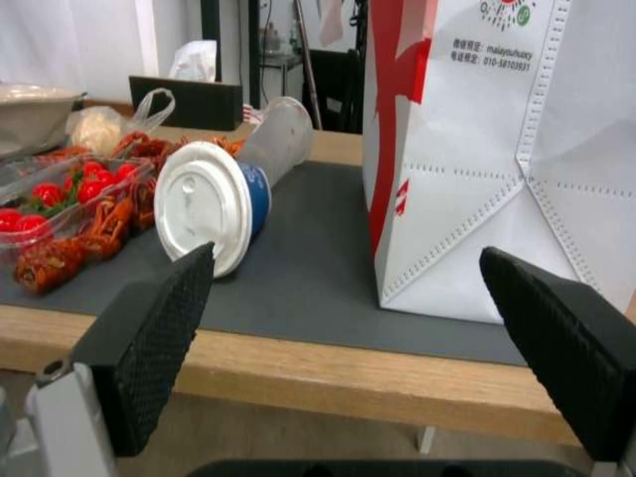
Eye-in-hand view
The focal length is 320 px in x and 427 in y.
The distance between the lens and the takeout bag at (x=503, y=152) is 23cm.
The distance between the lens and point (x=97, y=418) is 7cm.
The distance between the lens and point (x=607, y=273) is 25cm.
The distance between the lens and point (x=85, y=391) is 7cm.
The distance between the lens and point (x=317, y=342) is 24cm.
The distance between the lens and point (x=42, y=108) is 49cm.
